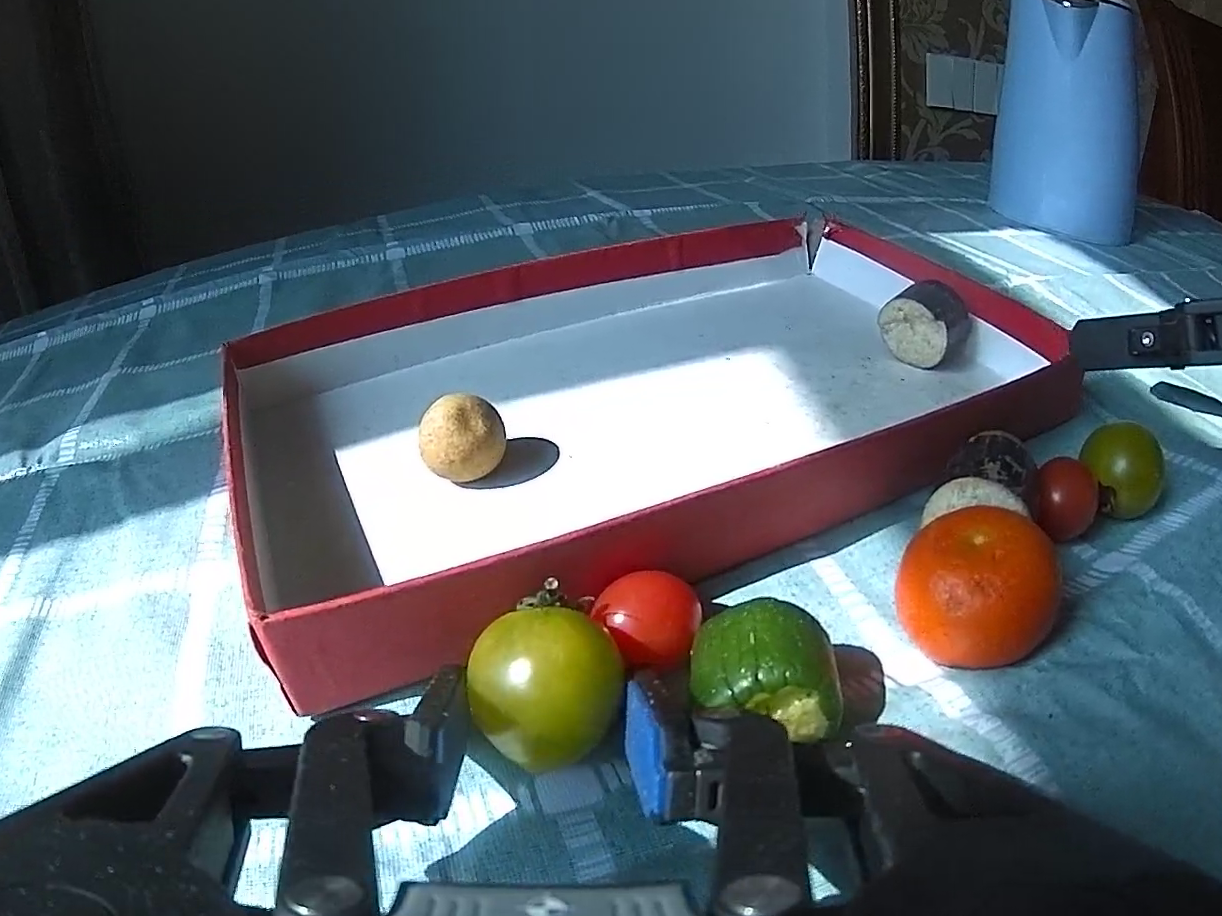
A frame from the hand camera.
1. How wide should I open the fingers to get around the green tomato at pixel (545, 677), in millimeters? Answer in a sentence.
The span of the green tomato at pixel (545, 677) from edge to edge is 32 mm.
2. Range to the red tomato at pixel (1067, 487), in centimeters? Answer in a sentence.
The red tomato at pixel (1067, 487) lies at roughly 18.9 cm from the camera.
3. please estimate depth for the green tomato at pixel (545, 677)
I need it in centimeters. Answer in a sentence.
The range from the camera to the green tomato at pixel (545, 677) is 14.1 cm.
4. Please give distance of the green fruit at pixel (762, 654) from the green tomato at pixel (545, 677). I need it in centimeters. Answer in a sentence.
The green tomato at pixel (545, 677) lies at a distance from the green fruit at pixel (762, 654) of about 4.3 cm.
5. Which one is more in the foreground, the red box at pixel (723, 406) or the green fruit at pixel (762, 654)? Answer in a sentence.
Looking at the red box at pixel (723, 406) and the green fruit at pixel (762, 654), what sits nearer the lens is the green fruit.
